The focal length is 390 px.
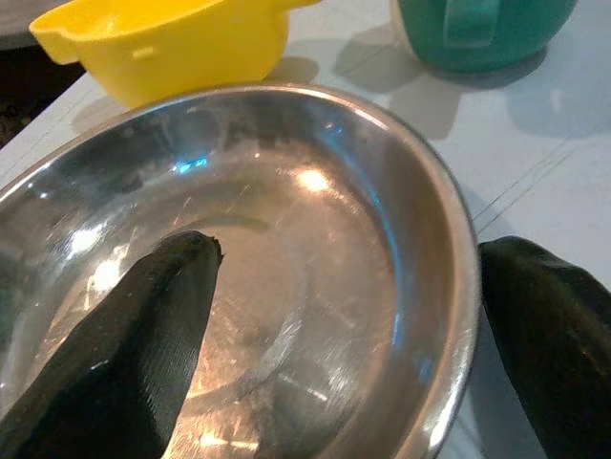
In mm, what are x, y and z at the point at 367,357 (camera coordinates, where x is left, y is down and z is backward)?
(-17, 36, -105)

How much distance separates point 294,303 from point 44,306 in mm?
100

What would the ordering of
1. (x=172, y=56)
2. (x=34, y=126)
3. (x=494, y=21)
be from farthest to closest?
(x=34, y=126) → (x=172, y=56) → (x=494, y=21)

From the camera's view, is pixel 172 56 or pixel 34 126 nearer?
pixel 172 56

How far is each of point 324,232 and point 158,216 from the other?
0.07 meters

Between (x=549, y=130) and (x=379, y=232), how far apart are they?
0.252 feet

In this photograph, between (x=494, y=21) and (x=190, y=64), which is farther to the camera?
(x=190, y=64)

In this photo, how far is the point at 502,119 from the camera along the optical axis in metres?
0.15

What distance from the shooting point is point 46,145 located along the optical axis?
0.23m

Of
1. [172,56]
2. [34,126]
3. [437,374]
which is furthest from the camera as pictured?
[34,126]

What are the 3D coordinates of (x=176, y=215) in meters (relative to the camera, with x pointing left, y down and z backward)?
(0.054, -0.004, -0.161)

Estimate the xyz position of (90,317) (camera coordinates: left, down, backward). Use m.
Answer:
(0.036, 0.015, -0.064)

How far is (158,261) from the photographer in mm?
78

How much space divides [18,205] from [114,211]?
0.03 metres

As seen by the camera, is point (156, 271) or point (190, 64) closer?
point (156, 271)

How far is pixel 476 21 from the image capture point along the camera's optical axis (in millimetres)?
134

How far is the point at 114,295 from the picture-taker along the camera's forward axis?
6.8 centimetres

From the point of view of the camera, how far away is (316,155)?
147 mm

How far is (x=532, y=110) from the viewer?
0.15m

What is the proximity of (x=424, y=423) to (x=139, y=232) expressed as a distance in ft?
0.44

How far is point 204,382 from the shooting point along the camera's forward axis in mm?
113

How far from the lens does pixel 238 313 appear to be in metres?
0.12

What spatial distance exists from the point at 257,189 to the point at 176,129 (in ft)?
0.14
